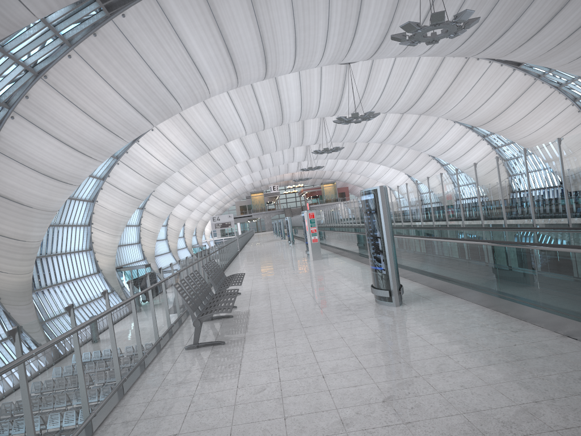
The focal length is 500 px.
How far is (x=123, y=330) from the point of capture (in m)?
5.74

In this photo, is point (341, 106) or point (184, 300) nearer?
point (184, 300)

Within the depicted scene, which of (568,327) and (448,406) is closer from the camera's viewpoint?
(448,406)

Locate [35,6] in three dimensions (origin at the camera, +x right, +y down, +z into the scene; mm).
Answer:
(-8044, -6666, 15870)

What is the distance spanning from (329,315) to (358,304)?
0.83m

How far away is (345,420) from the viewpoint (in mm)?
3723

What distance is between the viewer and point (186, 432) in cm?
391

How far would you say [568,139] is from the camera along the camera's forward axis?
23.6ft

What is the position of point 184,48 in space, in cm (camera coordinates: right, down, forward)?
(-569, -905, 2689)

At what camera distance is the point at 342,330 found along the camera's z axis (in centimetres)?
664

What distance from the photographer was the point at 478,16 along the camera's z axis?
29.6m

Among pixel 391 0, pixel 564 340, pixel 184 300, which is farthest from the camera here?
pixel 391 0

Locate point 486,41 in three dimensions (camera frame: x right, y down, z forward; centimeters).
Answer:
(1267, -1139, 3253)

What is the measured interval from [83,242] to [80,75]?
2305cm

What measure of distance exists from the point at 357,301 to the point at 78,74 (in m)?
22.2

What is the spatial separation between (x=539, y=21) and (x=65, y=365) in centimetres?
3349

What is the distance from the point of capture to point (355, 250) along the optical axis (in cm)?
1669

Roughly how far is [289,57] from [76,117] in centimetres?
1292

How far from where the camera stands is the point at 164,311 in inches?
317

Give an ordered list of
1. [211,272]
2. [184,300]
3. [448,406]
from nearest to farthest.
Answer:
[448,406]
[184,300]
[211,272]

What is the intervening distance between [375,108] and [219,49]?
2616cm

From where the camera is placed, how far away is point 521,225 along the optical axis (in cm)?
883
